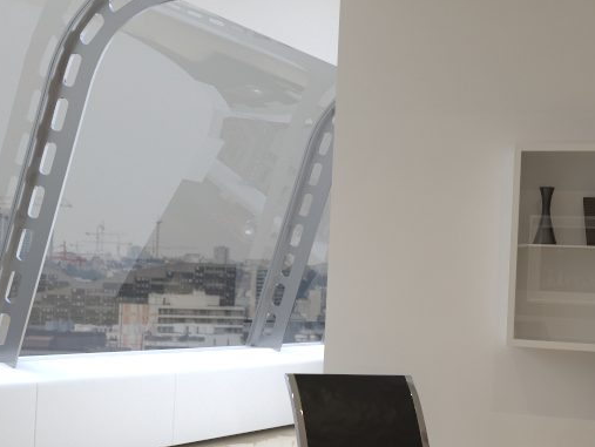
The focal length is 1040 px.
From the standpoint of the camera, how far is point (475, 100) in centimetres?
509

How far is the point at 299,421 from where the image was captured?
4443 mm

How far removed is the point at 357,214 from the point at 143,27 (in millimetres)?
2655

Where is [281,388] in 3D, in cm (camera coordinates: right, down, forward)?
(-15, 150, 940)

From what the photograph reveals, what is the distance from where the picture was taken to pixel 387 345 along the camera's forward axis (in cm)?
512

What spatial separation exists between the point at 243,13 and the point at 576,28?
6.45ft

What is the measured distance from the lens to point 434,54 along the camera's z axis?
5156mm

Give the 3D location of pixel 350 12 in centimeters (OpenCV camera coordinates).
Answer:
(26, -106, 529)

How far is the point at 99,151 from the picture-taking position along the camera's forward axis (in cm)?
729

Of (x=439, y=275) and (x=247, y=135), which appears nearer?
(x=439, y=275)

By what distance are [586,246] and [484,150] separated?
2.23 ft

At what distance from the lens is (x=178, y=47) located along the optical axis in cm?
751

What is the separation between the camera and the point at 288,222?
977cm

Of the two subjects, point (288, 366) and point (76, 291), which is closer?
point (76, 291)

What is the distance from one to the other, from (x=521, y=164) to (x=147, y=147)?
11.8 feet

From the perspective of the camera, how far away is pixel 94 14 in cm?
659

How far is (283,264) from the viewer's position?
9.84m

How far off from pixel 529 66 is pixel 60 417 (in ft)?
12.5

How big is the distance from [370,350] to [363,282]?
34 centimetres

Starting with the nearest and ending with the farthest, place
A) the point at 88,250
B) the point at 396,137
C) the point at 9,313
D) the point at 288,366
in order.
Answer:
the point at 396,137 → the point at 9,313 → the point at 88,250 → the point at 288,366

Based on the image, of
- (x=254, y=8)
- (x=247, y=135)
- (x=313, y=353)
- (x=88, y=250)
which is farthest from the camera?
(x=313, y=353)

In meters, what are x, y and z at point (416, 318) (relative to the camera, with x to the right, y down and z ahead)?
(0.57, 0.46, 5.09)
